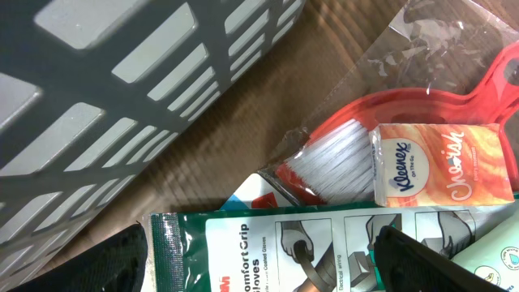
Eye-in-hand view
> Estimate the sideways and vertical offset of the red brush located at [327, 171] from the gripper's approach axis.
5.1cm right, then 3.5cm down
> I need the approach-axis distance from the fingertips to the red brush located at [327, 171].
10.4cm
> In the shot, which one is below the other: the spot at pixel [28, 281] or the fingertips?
the spot at pixel [28, 281]
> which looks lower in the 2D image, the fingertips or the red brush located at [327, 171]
the fingertips
